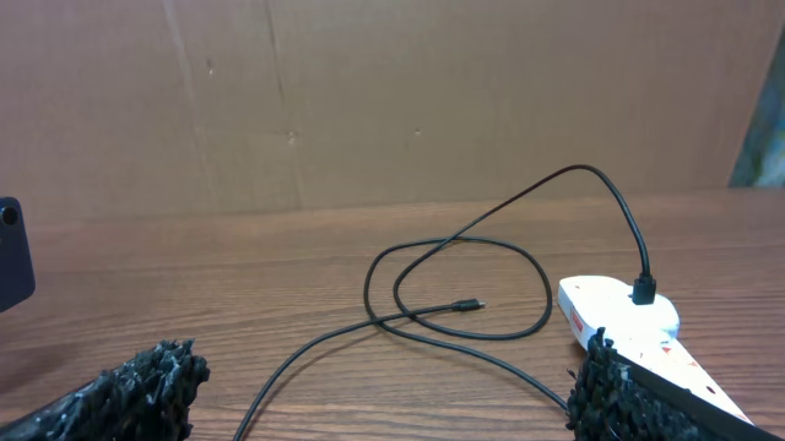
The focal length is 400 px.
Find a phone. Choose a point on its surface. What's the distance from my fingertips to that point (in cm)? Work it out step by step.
Where the fingertips would meet: at (388, 364), depth ≈ 9.5 cm
Phone: at (17, 277), depth ≈ 27.3 cm
Forward = object depth − fingertip depth = 27.3 − 9.5 = 17.8 cm
Right of the fingertips ≈ -25.6 cm
Down from the fingertips ≈ 0.6 cm
Total distance = √(forward² + right² + down²) = √(17.8² + (-25.6)² + 0.6²) = 31.2 cm
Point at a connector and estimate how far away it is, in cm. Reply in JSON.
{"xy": [464, 305], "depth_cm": 39.0}
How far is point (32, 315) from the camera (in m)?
0.44
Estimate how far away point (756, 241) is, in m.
0.46
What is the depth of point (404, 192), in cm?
63.5
